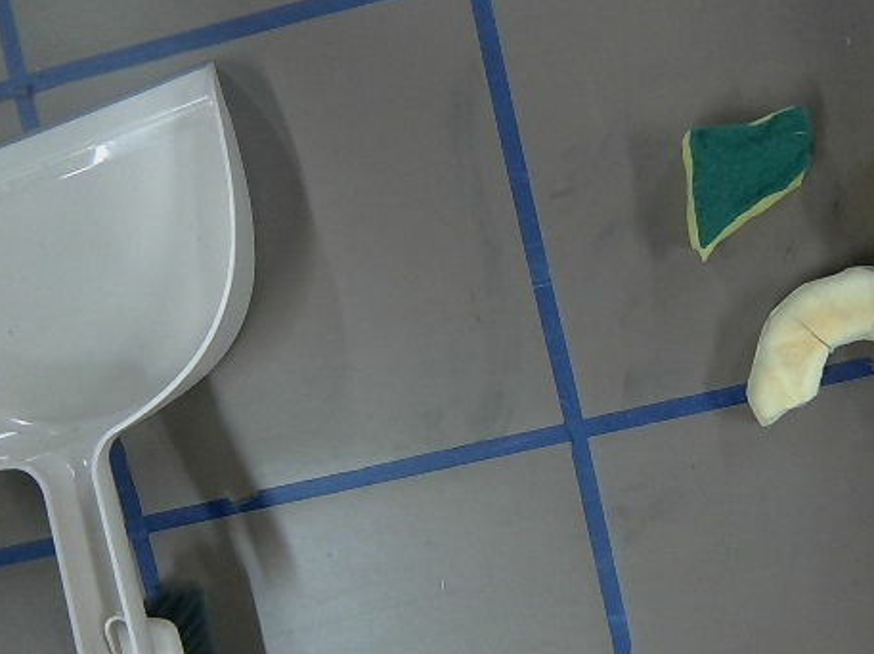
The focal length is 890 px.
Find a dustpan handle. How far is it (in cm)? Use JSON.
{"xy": [100, 582], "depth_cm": 40.8}
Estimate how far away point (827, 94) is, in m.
0.434
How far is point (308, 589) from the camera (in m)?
0.480
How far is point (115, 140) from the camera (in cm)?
45.4
